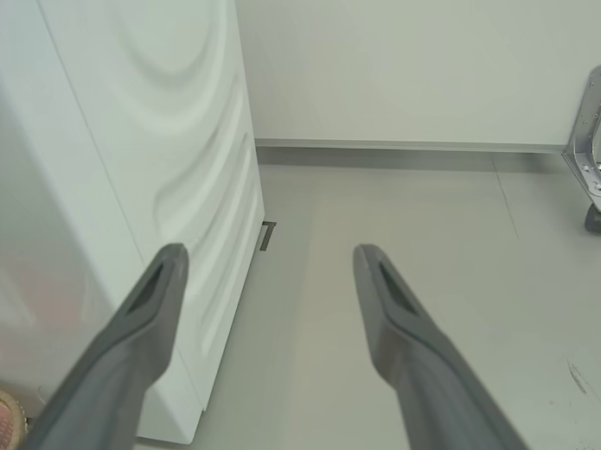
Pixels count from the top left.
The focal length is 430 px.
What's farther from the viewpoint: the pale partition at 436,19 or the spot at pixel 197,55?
The pale partition at 436,19
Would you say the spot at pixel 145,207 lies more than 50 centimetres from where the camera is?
No
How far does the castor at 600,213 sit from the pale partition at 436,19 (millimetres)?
448 millimetres
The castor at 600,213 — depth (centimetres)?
79.7 centimetres
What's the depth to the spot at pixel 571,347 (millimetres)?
641 millimetres
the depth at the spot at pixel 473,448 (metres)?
0.062 metres
